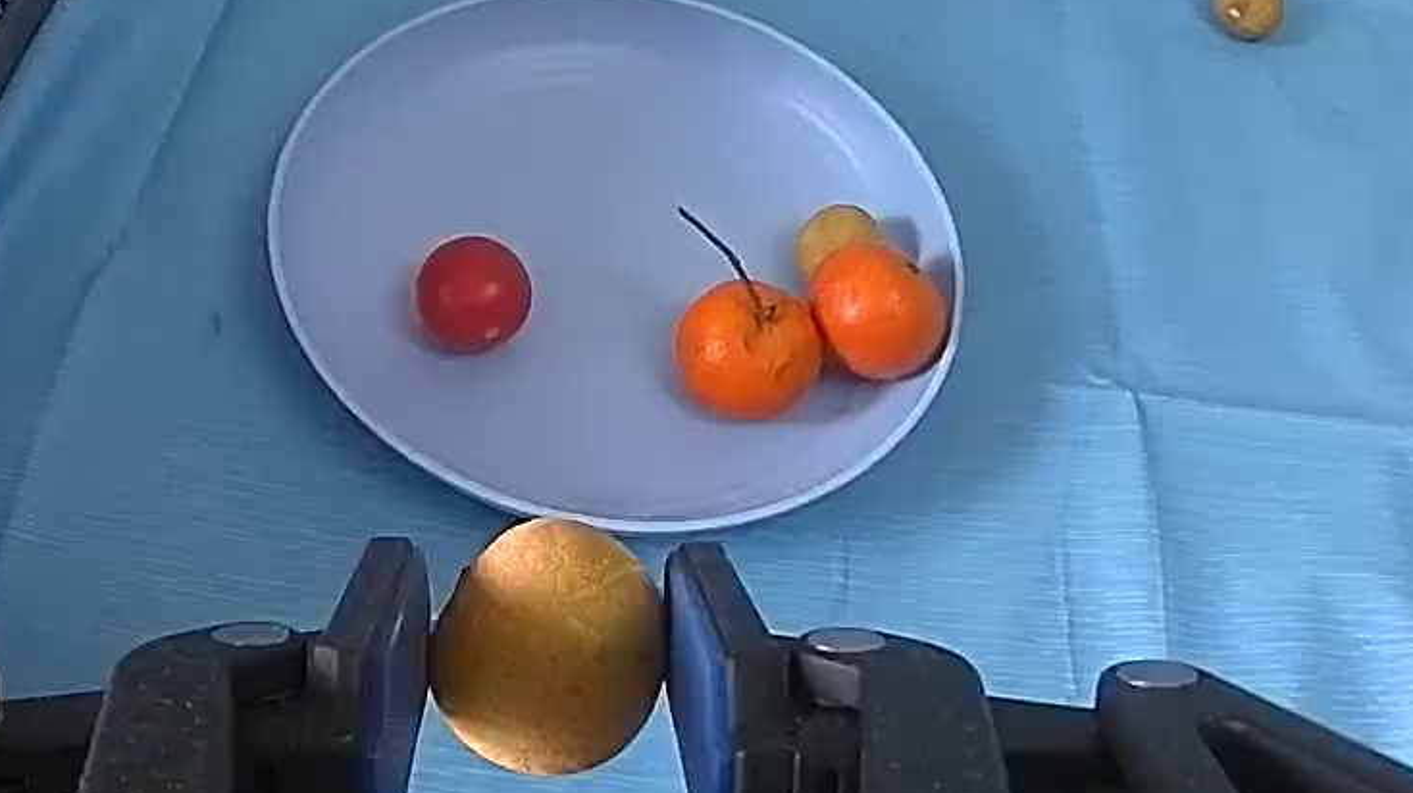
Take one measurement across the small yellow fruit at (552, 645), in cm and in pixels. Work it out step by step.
Actual size ≈ 2.4 cm
Edges: (502, 766), (599, 534)
Apparent size = √((599 − 502)² + (766 − 534)²) = 251 px
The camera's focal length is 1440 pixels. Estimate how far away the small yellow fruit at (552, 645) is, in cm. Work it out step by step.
Depth = focal length × actual size / apparent size = 1440 × 2.4 / 251 = 13.8 cm
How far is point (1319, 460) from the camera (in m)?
0.394
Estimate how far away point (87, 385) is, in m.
0.378
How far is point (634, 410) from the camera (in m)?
0.383
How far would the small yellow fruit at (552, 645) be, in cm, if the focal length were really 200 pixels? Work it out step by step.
Depth = focal length × actual size / apparent size = 200 × 2.4 / 251 = 1.9 cm
